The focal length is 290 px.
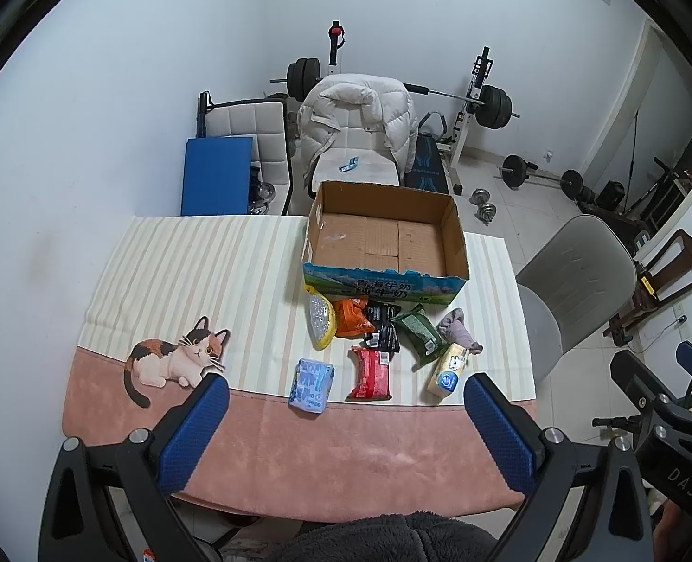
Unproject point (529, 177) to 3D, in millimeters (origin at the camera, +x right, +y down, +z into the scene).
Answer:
(1648, -937, 2061)

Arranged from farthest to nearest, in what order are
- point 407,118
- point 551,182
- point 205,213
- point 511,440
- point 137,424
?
point 551,182 → point 407,118 → point 205,213 → point 137,424 → point 511,440

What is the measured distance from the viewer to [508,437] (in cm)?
7.5

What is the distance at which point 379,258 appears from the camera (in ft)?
2.014

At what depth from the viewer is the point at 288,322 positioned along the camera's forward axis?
1.726ft

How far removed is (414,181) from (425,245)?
3.637 ft

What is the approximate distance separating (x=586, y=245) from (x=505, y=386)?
0.629 m

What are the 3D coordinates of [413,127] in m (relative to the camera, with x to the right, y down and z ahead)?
(0.327, -0.744, 1.216)

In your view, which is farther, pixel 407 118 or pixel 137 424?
pixel 407 118

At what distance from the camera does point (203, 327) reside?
507 mm

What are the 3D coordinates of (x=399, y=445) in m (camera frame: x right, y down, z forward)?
(0.090, 0.277, 0.418)

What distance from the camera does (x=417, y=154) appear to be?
67.49 inches

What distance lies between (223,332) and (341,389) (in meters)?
0.245

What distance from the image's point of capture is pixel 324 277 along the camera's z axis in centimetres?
51.8

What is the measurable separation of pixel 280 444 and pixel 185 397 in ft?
0.648

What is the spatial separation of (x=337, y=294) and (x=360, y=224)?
0.196 metres

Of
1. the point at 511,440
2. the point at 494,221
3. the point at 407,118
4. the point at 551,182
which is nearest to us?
the point at 511,440

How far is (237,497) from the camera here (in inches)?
13.65

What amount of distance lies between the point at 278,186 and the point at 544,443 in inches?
47.97

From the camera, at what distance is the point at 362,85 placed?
41.33 inches

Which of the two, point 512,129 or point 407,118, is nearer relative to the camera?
point 407,118

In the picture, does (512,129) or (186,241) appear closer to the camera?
(186,241)

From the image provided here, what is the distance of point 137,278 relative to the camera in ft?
1.803
